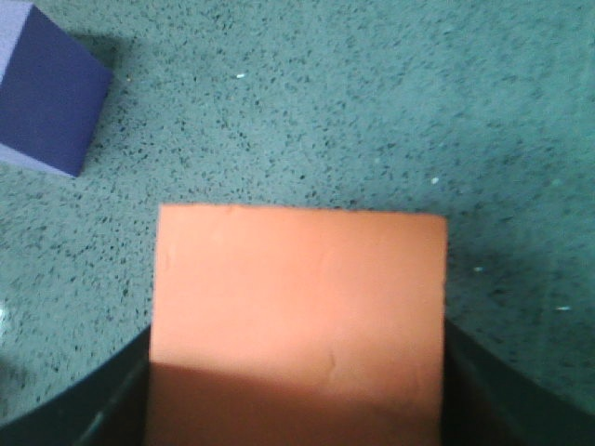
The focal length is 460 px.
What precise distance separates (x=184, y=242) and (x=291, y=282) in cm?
2.3

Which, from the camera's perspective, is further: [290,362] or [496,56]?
[496,56]

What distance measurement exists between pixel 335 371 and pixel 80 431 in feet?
0.14

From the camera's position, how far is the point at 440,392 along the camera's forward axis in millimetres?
87

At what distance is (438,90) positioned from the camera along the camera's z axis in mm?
210

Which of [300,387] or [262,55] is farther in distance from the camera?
[262,55]

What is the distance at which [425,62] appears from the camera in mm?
214

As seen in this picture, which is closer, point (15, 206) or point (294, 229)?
point (294, 229)

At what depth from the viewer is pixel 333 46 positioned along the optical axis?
22.6 cm

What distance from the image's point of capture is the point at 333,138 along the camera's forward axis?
0.703 feet

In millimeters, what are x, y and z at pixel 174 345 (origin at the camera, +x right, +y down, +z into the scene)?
(-23, 26, 89)

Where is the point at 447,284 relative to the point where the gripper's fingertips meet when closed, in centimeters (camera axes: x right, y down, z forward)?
(6.0, -0.2, 7.2)

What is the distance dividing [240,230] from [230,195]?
0.13m

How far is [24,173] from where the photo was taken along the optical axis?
245mm

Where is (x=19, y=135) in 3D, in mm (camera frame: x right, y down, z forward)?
(-118, -33, 198)

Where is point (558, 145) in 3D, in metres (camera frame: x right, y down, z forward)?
(0.110, -0.028, 0.193)

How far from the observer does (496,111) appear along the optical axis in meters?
0.20

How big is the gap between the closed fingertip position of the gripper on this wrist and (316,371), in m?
0.03

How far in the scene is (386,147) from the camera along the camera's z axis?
0.682 ft

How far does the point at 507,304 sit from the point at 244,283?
5.24 inches

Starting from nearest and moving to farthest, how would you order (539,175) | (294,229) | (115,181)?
1. (294,229)
2. (539,175)
3. (115,181)

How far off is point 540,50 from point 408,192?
0.09 meters

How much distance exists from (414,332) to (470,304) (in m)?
0.11

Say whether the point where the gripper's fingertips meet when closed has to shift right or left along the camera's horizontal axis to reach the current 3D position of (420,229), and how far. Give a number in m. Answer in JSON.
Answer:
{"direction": "right", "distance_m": 0.022}

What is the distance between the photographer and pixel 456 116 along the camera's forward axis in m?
0.20

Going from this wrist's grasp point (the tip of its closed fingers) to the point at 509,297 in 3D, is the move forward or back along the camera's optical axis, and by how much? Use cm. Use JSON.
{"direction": "forward", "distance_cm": 6.7}

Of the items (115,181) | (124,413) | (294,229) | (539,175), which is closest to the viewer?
(124,413)
